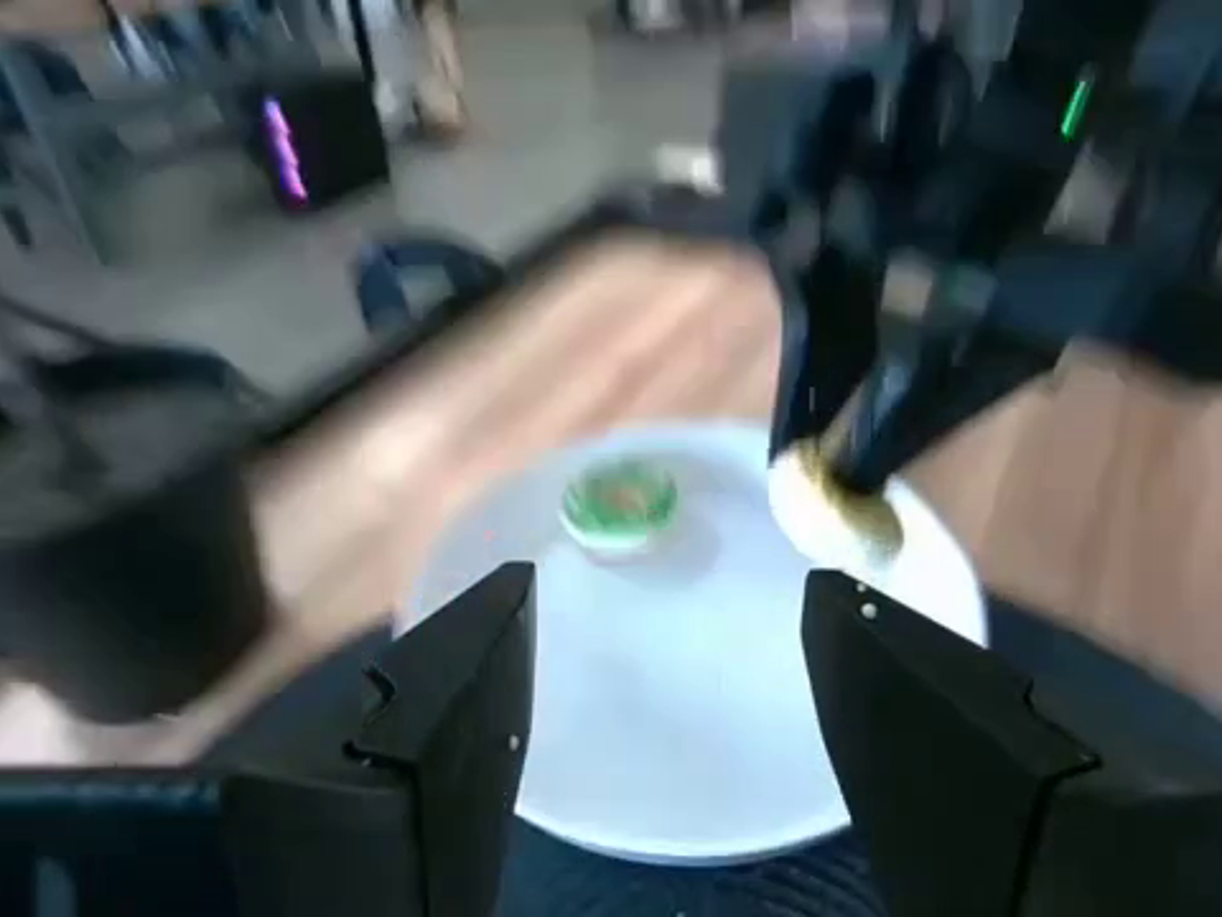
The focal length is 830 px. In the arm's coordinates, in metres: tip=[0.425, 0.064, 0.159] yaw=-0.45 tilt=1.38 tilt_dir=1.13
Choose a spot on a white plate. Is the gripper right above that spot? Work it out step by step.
White plate: pixel (675, 755)
Going straight down, the gripper lands: below the image
Gap right in the image ≈ 0.004 m
Gap up in the image ≈ 0.088 m
Image right, in the arm's axes = (cos(yaw), sin(yaw)) = (cos(-0.45), sin(-0.45)) = (0.900, -0.435)
Image up, in the arm's axes = (-sin(yaw), cos(yaw)) = (0.435, 0.900)
Move = gap right * image right + gap up * image up = 0.004 * (0.900, -0.435) + 0.088 * (0.435, 0.900) = (0.042, 0.077) m
New position = tip + move = (0.425, 0.064) + (0.042, 0.077) = (0.467, 0.141) m
Length of the move = sqrt(0.042^2 + 0.077^2) = 0.088 m
Lined up (within 0.02 m)? 0.088 >= 0.02, so no
